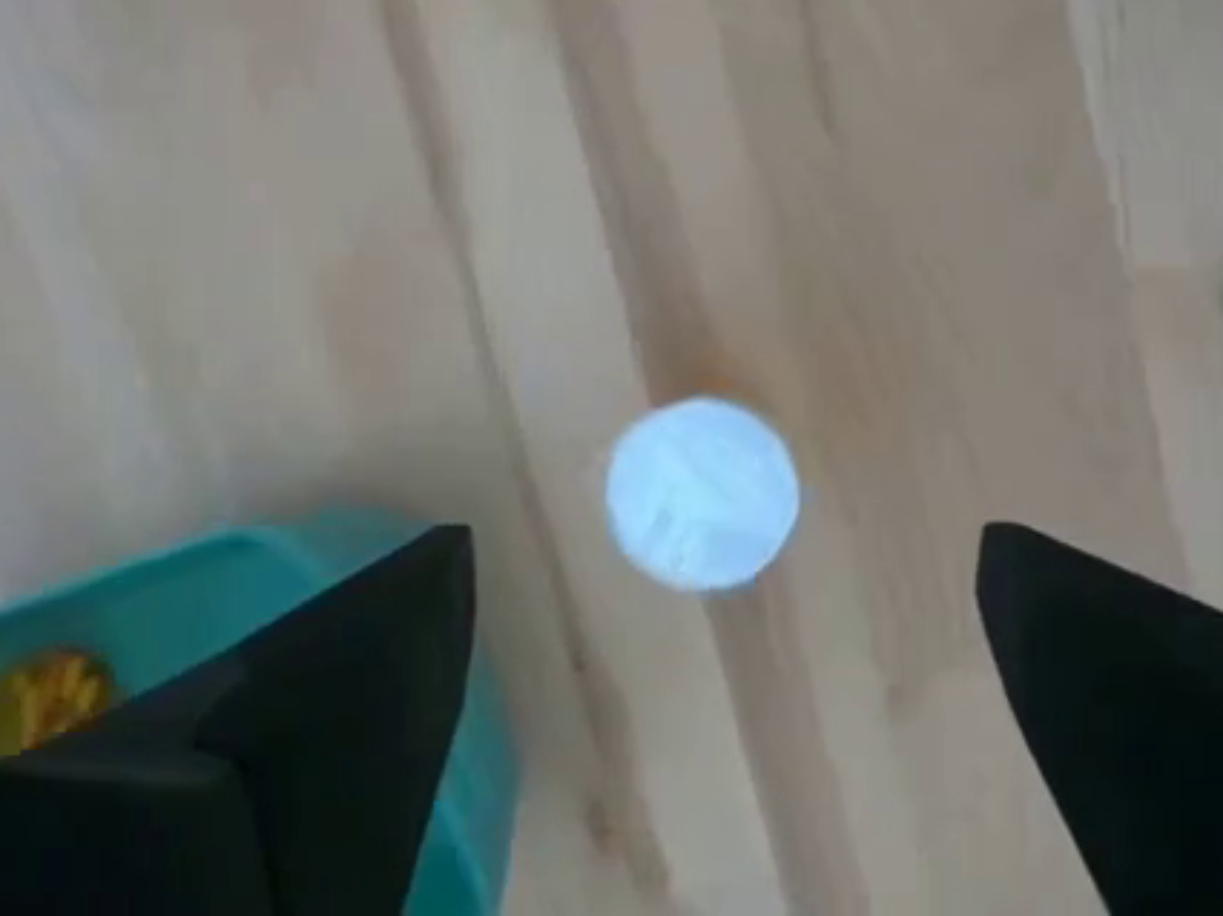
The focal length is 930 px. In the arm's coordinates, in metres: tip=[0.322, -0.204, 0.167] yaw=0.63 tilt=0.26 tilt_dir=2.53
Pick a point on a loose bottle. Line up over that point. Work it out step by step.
Loose bottle: pixel (704, 492)
Spot straight below the gripper: (734, 445)
Offset right in the picture ~ -0.007 m
Offset up in the picture ~ -0.011 m
Picture right, in the arm's axes = (cos(yaw), sin(yaw)) = (cos(0.63), sin(0.63)) = (0.808, 0.589)
Picture up, in the arm's axes = (-sin(yaw), cos(yaw)) = (-0.589, 0.808)
Move = offset right * picture right + offset up * picture up = -0.007 * (0.808, 0.589) + (-0.011) * (-0.589, 0.808) = (0.001, -0.013) m
Goal = tip + move = (0.322, -0.204) + (0.001, -0.013) = (0.323, -0.217) m
Distance to move = sqrt(0.001**2 + (-0.013)**2) = 0.013 m
Lined up to begin with (within 0.02 m)? 0.013 < 0.02, so yes
